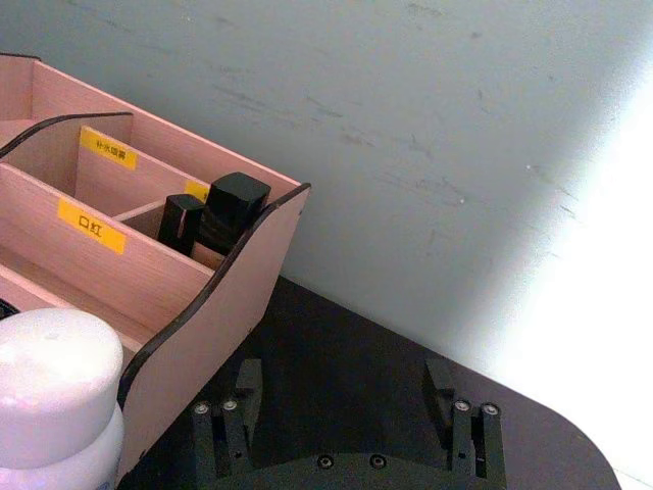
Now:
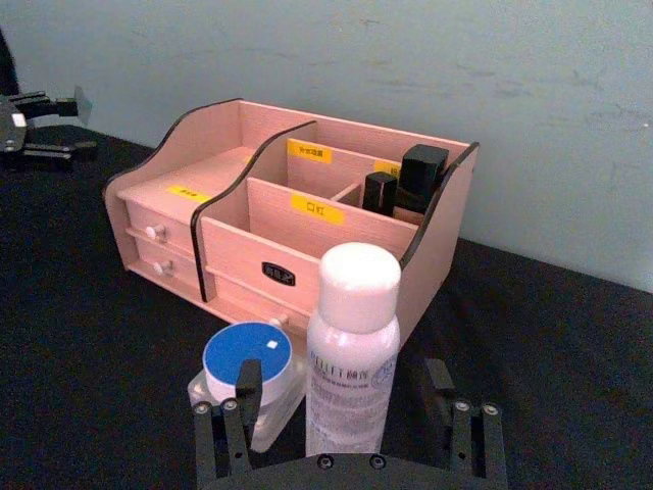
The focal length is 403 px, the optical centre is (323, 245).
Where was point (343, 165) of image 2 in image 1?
[149, 176]
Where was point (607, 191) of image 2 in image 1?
[424, 256]
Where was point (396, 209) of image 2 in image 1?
[196, 245]
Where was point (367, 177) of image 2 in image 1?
[169, 198]
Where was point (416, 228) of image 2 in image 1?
[211, 274]
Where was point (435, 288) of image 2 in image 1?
[239, 337]
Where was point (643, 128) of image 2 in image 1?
[459, 203]
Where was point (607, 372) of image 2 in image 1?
[395, 445]
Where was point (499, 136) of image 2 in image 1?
[337, 180]
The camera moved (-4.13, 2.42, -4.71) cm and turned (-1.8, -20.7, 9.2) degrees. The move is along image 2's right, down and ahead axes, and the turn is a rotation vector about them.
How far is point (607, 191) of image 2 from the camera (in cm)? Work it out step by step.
Same point in image 1: (424, 256)
Lens distortion: small
With the camera's turn undone = (424, 256) rotated by (1.8, 20.7, -9.2) degrees = (602, 212)
Disparity in y = 212 - 191 = 21 px
Pixels from centre = 212 - 245 = -33 px
Depth = (focal length × move down - pixels from centre × move ahead) / disparity = (403 × 2.42 - (-33) × (-4.71)) / 21 = (975.26 - 155.43) / 21 = 819.83 / 21 = 39.0 cm
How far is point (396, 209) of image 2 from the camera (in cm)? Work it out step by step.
Same point in image 1: (196, 245)
Lens distortion: small
With the camera's turn undone = (196, 245) rotated by (1.8, 20.7, -9.2) degrees = (346, 240)
Disparity in x = 346 - 396 = -50 px
Pixels from centre = 346 - 323 = 23 px
Depth = (focal length × move right - pixels from centre × move ahead) / disparity = (403 × (-4.13) - 23 × (-4.71)) / (-50) = (-1664.39 - (-108.33)) / (-50) = -1556.06 / (-50) = 31.1 cm
